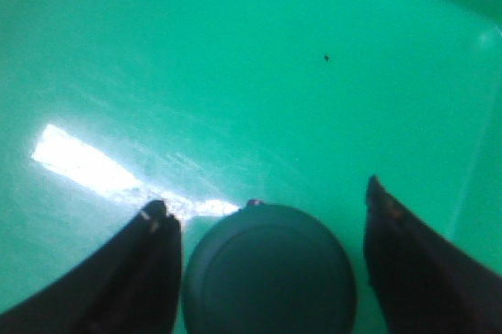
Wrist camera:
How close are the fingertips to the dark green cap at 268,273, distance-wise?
1.6 centimetres

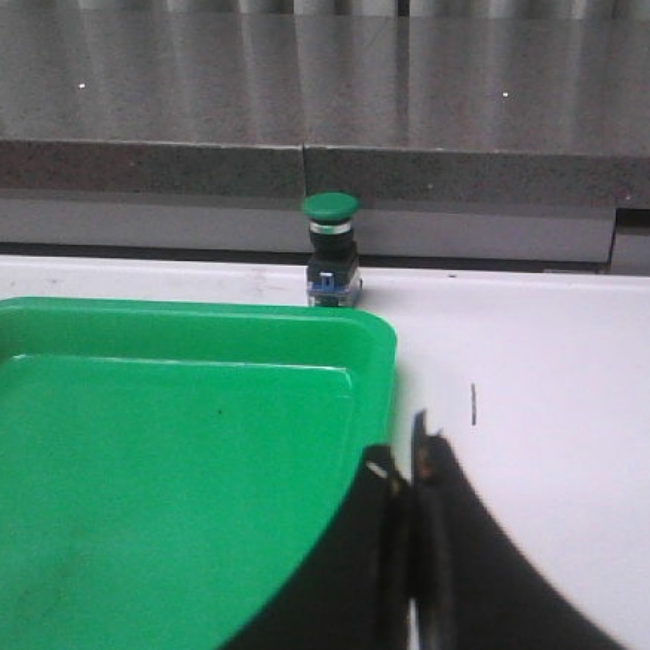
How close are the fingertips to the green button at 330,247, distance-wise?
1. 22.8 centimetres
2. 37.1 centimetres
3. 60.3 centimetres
2

